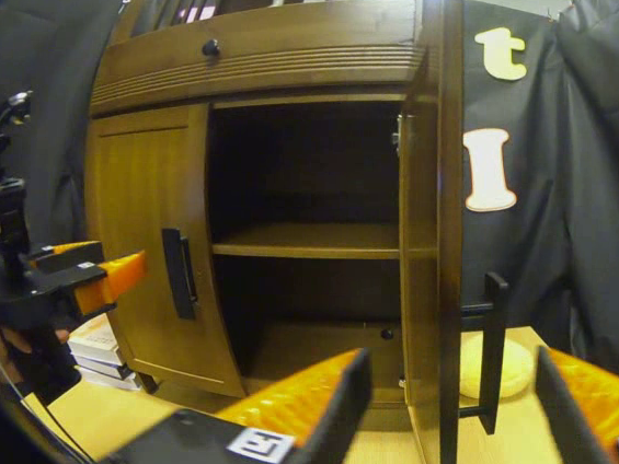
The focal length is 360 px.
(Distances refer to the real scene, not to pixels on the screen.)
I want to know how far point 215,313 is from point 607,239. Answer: The direct distance between point 215,313 and point 607,239 works out to 98.8 centimetres.
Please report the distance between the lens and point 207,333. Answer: Point 207,333 sits 52.7 centimetres from the camera.
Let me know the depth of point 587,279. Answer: Along the camera's viewing axis, point 587,279 is 78.5 centimetres out.
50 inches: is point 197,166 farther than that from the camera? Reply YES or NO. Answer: NO.
